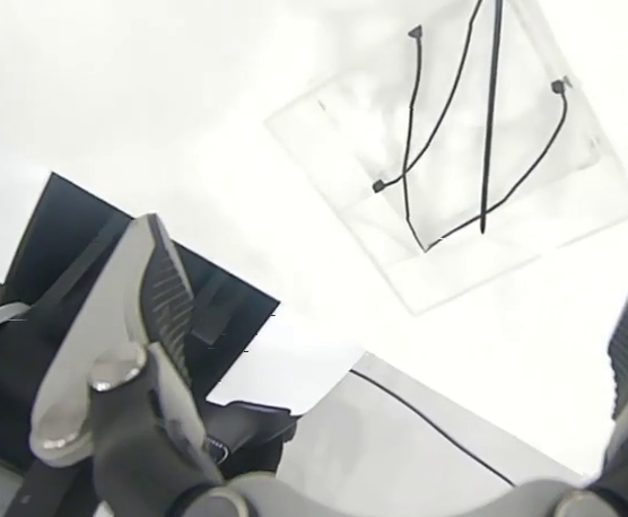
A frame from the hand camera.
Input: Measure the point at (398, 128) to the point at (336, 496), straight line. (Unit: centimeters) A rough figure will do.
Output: 152 centimeters
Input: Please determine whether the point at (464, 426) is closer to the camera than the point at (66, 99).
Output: no
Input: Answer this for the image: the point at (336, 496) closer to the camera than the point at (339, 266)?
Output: no
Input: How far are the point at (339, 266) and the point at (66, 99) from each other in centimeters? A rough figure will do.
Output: 14 centimeters
